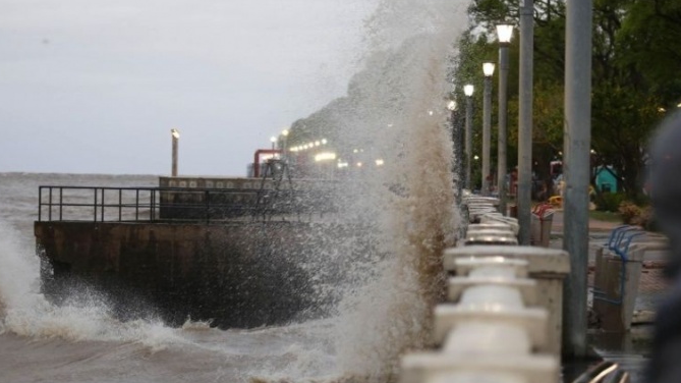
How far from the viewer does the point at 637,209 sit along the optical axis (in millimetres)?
42332

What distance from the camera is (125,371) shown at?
20727 millimetres

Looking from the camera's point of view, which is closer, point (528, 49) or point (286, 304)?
point (528, 49)

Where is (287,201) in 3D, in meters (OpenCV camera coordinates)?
(-1.70, 0.31, 40.94)

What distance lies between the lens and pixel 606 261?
1442 centimetres

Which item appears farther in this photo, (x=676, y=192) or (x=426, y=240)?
(x=426, y=240)

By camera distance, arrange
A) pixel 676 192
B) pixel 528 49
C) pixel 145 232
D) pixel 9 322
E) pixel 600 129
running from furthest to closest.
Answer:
pixel 600 129
pixel 145 232
pixel 9 322
pixel 528 49
pixel 676 192

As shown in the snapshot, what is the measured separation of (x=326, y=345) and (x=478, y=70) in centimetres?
4214

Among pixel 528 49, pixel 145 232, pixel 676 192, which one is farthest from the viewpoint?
pixel 145 232

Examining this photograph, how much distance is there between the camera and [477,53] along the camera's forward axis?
189ft

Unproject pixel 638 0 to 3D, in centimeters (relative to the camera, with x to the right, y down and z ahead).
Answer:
(1040, -666, 4446)

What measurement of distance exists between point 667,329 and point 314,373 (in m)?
15.4

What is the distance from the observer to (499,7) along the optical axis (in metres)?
57.9

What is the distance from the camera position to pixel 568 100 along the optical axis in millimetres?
11152

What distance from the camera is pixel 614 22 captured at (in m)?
55.1

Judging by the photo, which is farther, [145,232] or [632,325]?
[145,232]

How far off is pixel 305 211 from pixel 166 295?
23.1 ft

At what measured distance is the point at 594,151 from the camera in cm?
5918

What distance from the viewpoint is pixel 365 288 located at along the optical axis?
1673 cm

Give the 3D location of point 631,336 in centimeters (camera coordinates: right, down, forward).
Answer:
(293, 146, 1280)

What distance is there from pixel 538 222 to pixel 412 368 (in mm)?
23191

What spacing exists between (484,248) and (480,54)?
2030 inches

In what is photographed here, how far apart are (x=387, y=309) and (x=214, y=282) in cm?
1809
